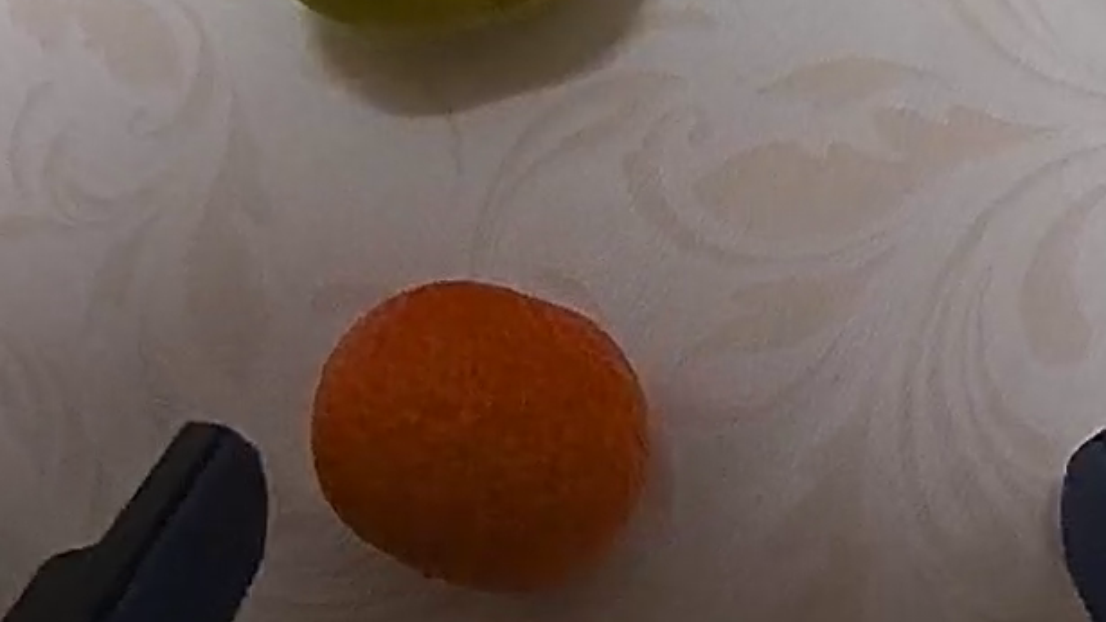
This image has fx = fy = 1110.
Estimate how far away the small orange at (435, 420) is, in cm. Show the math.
True size ≈ 3.4 cm
Edges: (319, 382), (642, 489)
Apparent size = √((642 - 319)² + (489 - 382)²) = 340 px
Distance = focal length × true size / apparent size = 1110 × 3.4 / 340 = 11.1 cm
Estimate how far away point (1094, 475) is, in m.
0.102
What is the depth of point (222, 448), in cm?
10.0
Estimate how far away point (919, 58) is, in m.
0.149
